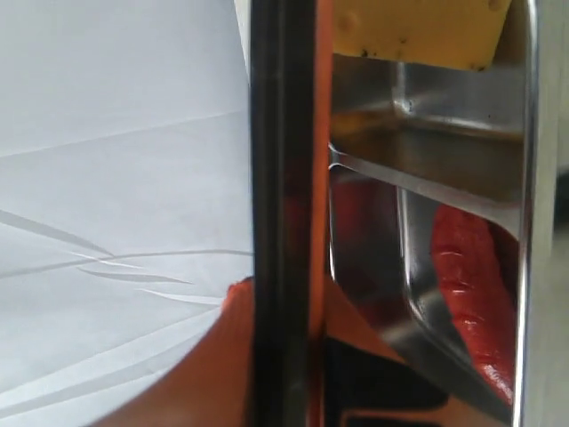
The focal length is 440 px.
Advancing 0.1 meters: do the gripper fingertips pass the cheese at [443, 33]?
Answer: Yes.
The red sausage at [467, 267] remains still. In the picture, must the cheese travel down or up to get to it?
Answer: Down.
Hey, the gripper's getting a bit close to the cheese — which way should it scoot sideways to back off?
Answer: Left.
which direction should the gripper slide sideways so it gets farther from the red sausage?
Answer: Left.
